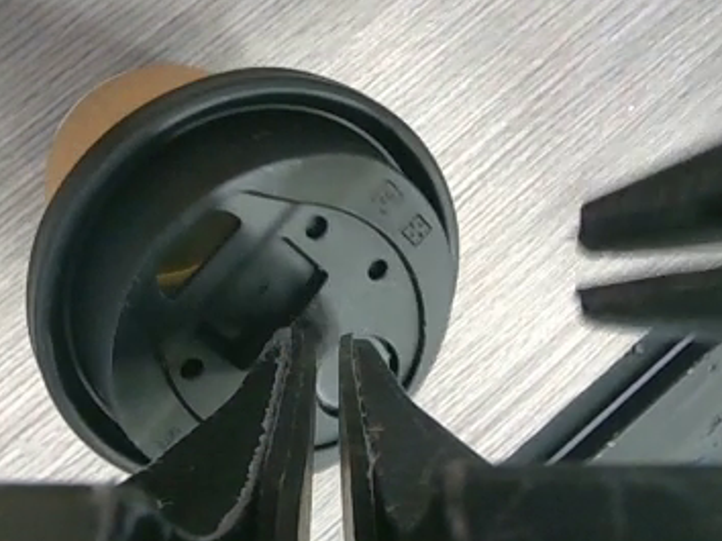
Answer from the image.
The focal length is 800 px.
farthest of the surface at (94, 29) and the surface at (686, 397):
The surface at (686, 397).
depth at the surface at (258, 433):
9 centimetres.
more distant of the surface at (437, 341) / the surface at (557, 7):
The surface at (557, 7).
farther-by the surface at (559, 262) vs the surface at (117, 444):
17 centimetres.
